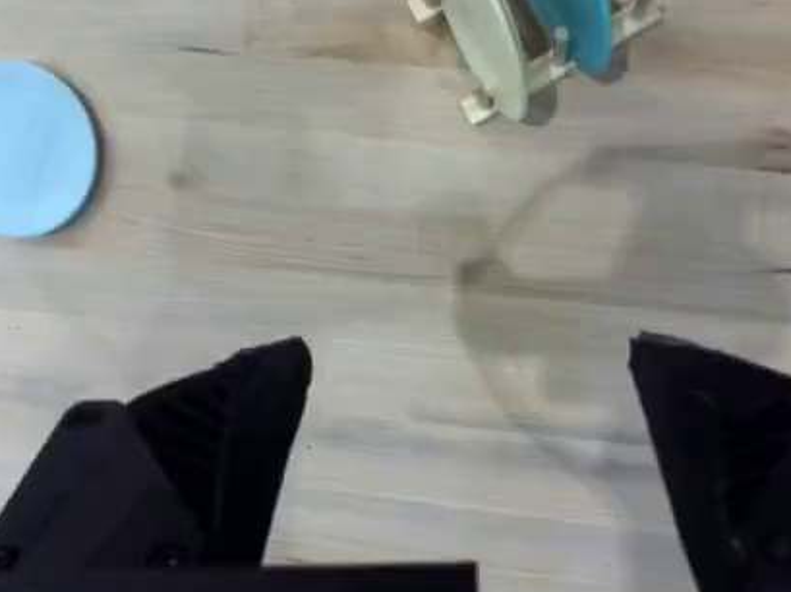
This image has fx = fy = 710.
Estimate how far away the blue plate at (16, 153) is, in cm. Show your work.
Actual size: about 11.3 cm
Edges: (14, 62), (14, 236)
Size in pixels = 236 - 62 = 174 px
Distance from the camera = focal length * actual size / size in pixels = 710 * 11.3 / 174 = 46.1 cm
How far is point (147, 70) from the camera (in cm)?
45.7
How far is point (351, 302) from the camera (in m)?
0.46
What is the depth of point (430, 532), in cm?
47.5
